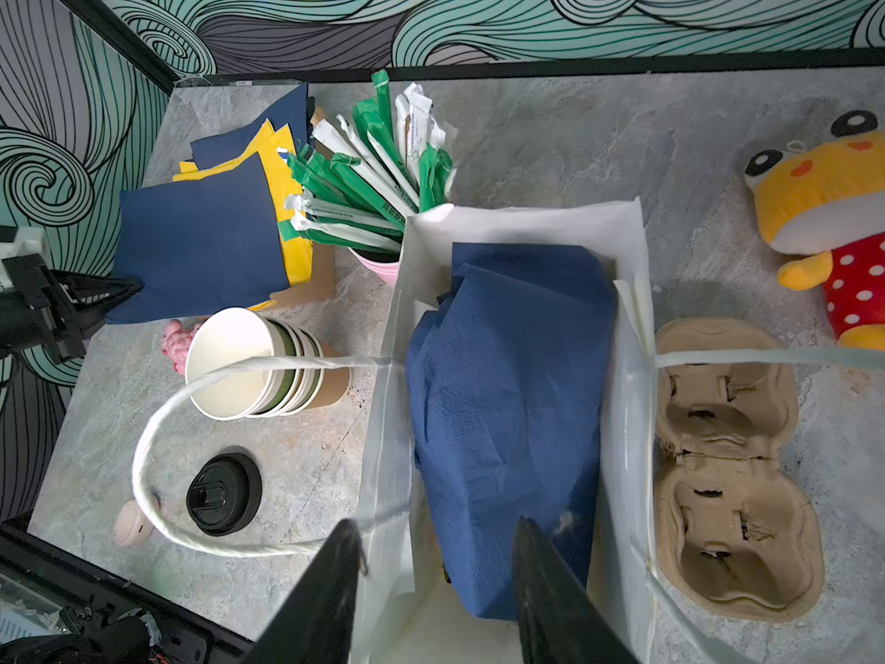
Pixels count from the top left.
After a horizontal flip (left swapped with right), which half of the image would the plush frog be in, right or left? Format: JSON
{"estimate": "left"}
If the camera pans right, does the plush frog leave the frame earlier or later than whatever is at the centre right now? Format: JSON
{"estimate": "later"}
